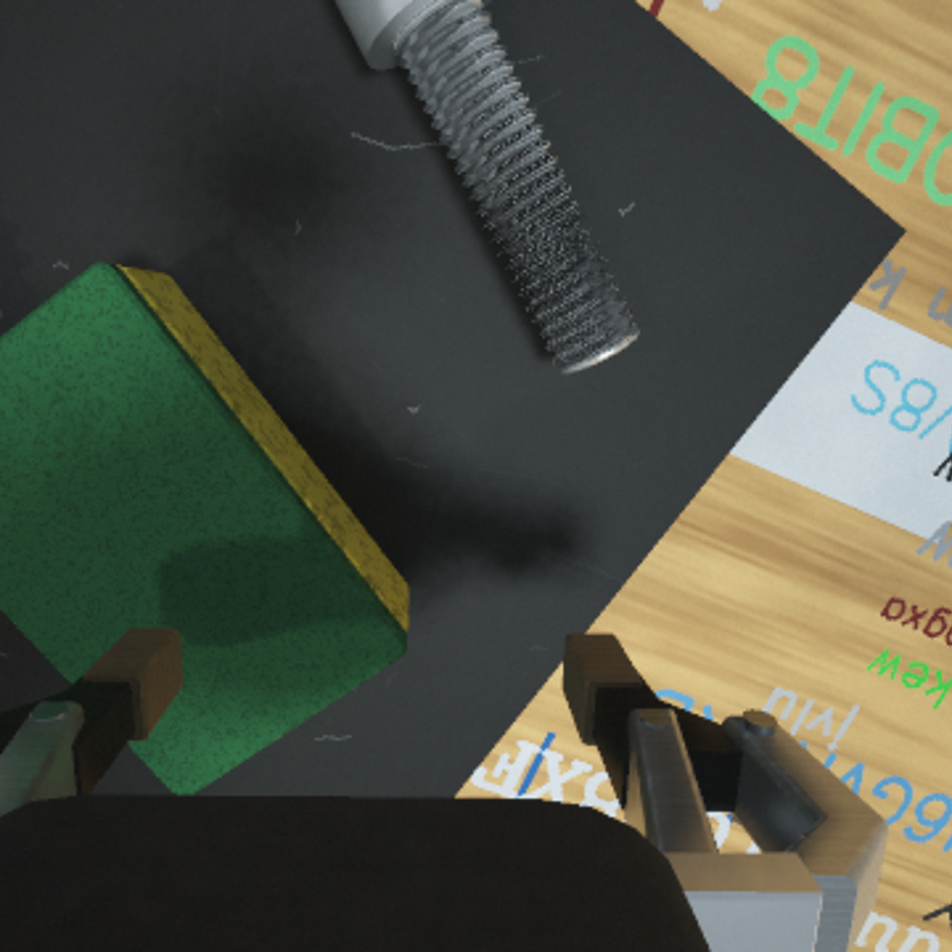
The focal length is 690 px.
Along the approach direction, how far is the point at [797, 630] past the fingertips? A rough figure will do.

0.05 m

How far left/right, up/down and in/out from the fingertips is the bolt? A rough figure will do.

0.02 m right; 0.09 m up; 0.02 m forward

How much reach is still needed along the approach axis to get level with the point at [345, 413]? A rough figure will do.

0.05 m

